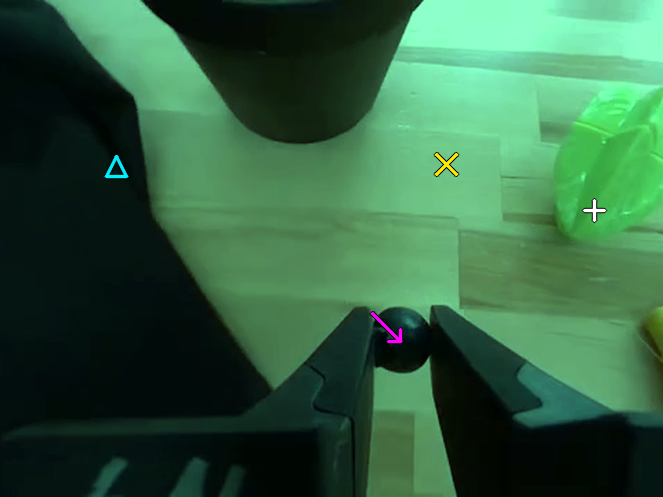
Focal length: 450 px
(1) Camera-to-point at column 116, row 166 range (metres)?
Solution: 0.201 meters
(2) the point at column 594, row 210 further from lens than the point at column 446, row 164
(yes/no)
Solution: no
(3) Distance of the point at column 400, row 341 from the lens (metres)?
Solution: 0.101 meters
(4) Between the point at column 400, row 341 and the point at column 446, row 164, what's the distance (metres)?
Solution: 0.140 meters
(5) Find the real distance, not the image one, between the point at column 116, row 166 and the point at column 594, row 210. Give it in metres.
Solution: 0.206 meters
